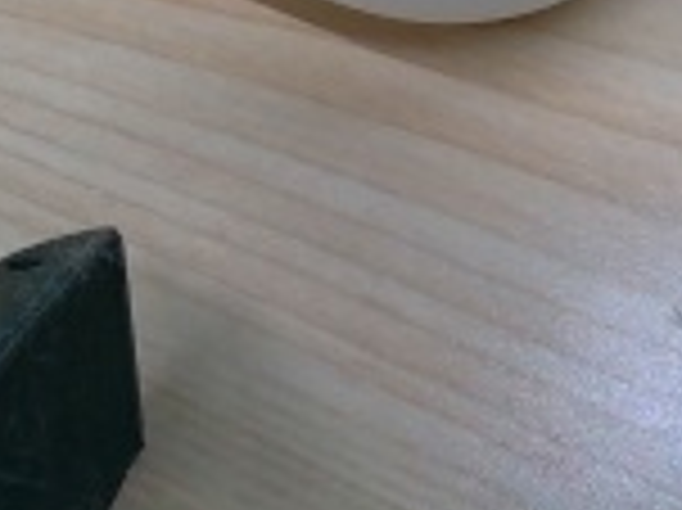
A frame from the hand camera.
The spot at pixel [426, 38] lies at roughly 12.5cm from the camera.
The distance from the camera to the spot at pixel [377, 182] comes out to 11.6cm.
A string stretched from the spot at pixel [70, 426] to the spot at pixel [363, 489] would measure 3.6cm.
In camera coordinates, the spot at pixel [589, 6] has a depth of 12.7cm.
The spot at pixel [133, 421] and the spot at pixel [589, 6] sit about 7.8cm from each other.
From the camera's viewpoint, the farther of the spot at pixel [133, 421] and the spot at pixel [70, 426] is the spot at pixel [133, 421].
